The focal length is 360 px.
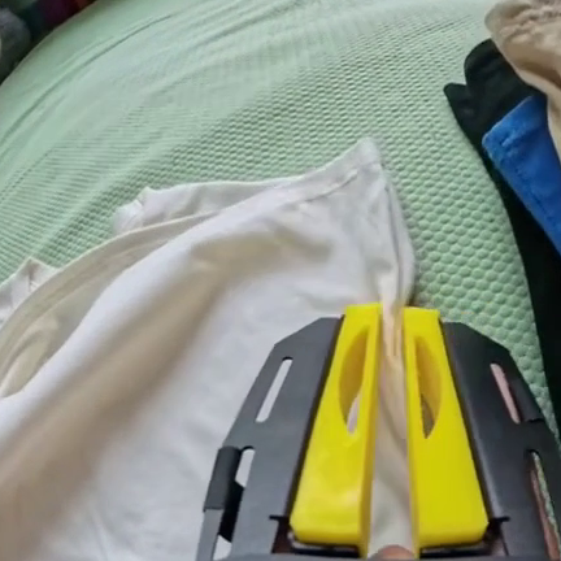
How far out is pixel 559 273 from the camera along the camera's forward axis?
0.12 meters

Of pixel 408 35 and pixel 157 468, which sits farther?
pixel 408 35

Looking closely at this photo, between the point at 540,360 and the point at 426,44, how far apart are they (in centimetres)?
30.1

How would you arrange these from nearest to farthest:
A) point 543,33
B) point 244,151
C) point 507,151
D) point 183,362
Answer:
point 543,33, point 507,151, point 183,362, point 244,151

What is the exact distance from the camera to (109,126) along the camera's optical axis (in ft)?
1.29

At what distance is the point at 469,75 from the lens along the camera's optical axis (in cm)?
17.8

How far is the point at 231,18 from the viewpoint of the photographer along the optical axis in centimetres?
47.8

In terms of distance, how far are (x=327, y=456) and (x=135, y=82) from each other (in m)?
0.52

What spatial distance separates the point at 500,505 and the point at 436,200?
0.19 meters

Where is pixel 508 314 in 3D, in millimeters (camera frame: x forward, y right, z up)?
(157, 113, -16)

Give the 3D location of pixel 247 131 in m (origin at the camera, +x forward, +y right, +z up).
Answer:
(0.292, -0.032, 0.120)

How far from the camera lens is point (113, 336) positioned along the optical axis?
0.719 feet

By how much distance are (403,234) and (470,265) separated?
0.135ft

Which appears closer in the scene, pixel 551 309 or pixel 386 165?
pixel 551 309

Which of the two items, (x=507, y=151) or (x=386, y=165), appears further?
(x=386, y=165)

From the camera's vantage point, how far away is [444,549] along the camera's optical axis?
4.9 centimetres

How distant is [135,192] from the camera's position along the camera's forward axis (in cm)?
30.6

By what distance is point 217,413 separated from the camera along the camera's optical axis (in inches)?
7.63

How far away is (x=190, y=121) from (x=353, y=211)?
20.5 centimetres

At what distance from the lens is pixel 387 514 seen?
138mm

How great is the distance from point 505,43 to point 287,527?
189mm

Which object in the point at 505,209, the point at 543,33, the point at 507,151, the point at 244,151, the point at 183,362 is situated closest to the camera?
the point at 543,33

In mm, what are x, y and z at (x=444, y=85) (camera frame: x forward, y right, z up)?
(250, 119, 162)
